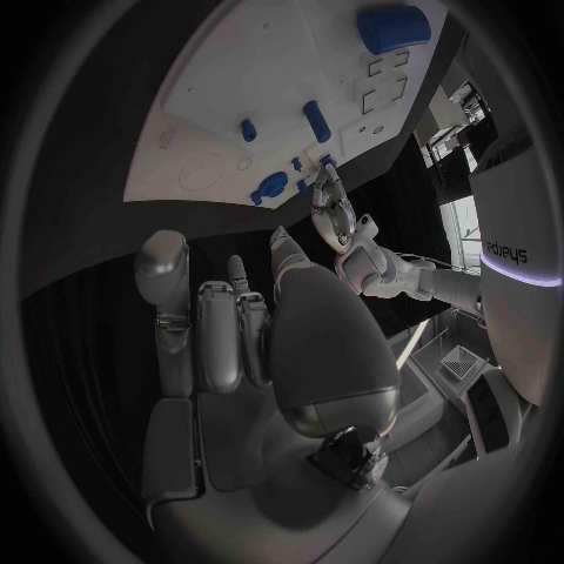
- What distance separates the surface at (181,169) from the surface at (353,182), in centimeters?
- around 63.8 centimeters
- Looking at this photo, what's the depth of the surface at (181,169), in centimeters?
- around 14.7 centimeters
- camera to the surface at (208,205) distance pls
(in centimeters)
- around 26.0 centimeters
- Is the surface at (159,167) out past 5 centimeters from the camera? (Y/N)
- Y
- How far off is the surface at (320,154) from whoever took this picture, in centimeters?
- around 25.0 centimeters
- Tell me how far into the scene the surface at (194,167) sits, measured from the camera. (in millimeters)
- around 156 millimeters
